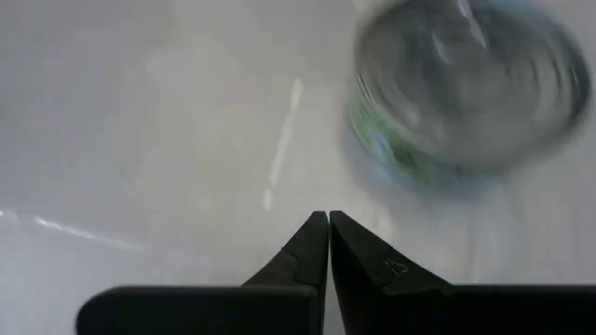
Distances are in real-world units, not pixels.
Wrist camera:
Please estimate how far the spot at pixel (273, 25) lies from the spot at pixel (64, 286). Roughly is fine.
Answer:
156mm
So is the spot at pixel (205, 122) further from the camera than 90mm, would you say?
Answer:
Yes
i need the depth for the spot at pixel (64, 286)
Roughly is fine.
Answer:
118mm
How far would I have to move to get from the spot at pixel (342, 28) to the spot at pixel (56, 273) in a straight line? Roughly is fine.
Answer:
175mm
Do you think the spot at pixel (342, 28) or the spot at pixel (528, 228) is closer to the camera?
Answer:
The spot at pixel (528, 228)
What's the range from the camera to the spot at pixel (273, 25)? Roughly is fine.
Answer:
166mm
I want to know how far the spot at pixel (205, 122) is from the spot at pixel (528, 228). Roughly is fine.
Answer:
145mm
